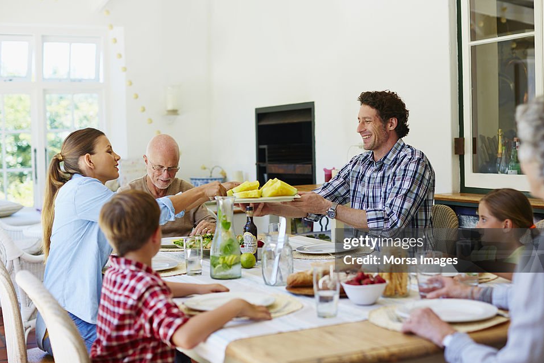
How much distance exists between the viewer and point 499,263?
2.06m

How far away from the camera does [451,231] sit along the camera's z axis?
291 cm

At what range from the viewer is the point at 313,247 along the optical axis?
253cm

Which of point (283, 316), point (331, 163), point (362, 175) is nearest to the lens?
point (283, 316)

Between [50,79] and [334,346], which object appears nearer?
[334,346]

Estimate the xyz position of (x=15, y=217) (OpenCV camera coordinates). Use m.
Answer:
(-2.47, 0.35, 6.11)

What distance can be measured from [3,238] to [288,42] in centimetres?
337

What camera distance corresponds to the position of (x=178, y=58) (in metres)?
7.11

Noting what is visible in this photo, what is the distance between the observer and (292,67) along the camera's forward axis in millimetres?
5700

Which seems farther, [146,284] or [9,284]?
[9,284]

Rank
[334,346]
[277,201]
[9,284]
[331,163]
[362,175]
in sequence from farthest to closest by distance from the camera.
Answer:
[331,163] → [362,175] → [277,201] → [9,284] → [334,346]

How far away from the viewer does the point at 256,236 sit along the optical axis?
8.08 ft

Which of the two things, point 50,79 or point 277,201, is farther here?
point 50,79

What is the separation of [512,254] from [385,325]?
699 mm

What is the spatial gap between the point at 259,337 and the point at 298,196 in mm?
1291

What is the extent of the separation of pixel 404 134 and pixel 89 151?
1451 mm

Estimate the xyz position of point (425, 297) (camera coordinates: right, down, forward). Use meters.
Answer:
(0.41, 0.31, 1.69)

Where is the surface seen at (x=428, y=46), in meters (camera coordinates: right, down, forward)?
(1.05, -0.91, 4.23)

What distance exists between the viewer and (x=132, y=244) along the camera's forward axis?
1588mm

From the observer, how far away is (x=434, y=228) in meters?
2.93

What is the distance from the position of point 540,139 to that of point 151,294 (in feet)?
2.99

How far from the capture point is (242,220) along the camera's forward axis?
16.7 ft

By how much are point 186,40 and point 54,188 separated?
498 cm
